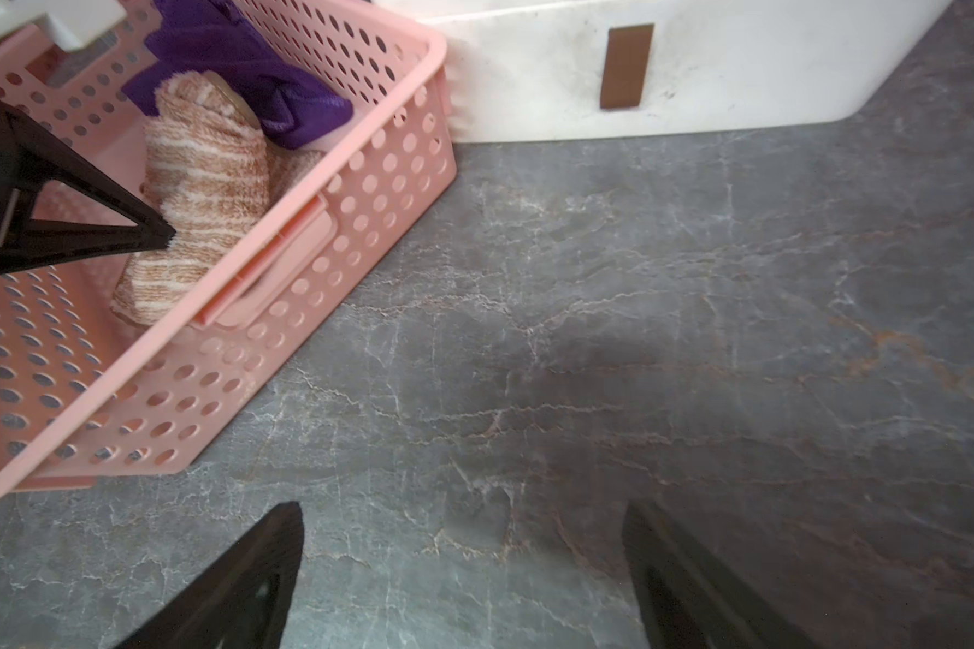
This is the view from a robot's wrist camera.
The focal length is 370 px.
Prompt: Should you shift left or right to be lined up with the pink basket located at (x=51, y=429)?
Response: Left.

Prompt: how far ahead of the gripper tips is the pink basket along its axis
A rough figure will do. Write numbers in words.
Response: Five centimetres.

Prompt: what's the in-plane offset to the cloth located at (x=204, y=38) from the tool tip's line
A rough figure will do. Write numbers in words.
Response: Left: twenty-one centimetres and up: fourteen centimetres.

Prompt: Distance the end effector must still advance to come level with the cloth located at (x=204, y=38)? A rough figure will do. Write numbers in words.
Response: Thirty centimetres.

